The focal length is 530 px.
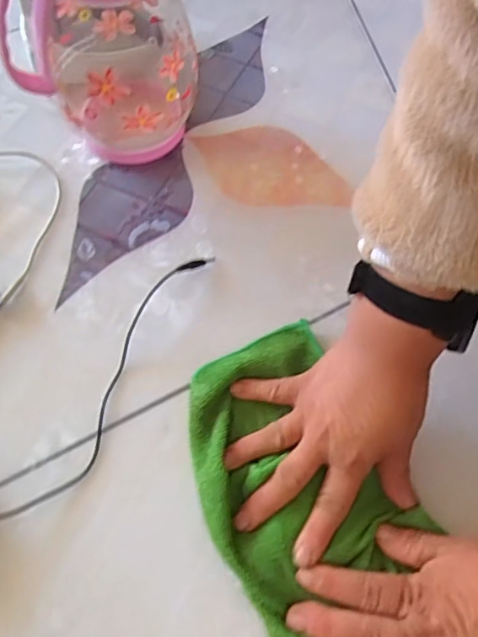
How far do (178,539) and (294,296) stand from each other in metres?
0.21

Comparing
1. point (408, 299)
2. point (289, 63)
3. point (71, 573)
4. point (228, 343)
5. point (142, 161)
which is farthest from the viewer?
point (289, 63)

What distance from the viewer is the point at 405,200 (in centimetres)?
28.0

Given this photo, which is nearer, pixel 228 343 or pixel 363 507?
pixel 363 507

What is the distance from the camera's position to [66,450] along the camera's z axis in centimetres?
41.1

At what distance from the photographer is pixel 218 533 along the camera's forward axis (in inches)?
14.53

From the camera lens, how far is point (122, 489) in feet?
1.32

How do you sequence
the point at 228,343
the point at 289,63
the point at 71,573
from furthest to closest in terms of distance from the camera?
the point at 289,63 → the point at 228,343 → the point at 71,573

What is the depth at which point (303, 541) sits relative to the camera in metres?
0.38

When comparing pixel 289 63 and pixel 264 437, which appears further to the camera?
pixel 289 63

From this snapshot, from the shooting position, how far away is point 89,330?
44.7 cm

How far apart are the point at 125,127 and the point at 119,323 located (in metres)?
0.17

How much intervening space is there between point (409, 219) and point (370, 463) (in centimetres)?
17.1

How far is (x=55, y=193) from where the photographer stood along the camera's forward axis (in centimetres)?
49.7

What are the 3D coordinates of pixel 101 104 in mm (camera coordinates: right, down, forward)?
(-116, -181, 428)

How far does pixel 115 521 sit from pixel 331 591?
0.15 meters

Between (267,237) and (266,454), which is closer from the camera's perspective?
(266,454)

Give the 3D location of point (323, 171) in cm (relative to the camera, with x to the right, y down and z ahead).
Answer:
(8.6, -15.1, 52.5)

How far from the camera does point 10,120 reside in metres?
0.53

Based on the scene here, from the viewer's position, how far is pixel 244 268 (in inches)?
18.91

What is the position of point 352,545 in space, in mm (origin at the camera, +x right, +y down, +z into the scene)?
(75, 147, 377)

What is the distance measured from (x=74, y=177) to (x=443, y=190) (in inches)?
14.62

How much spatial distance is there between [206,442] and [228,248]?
174 millimetres
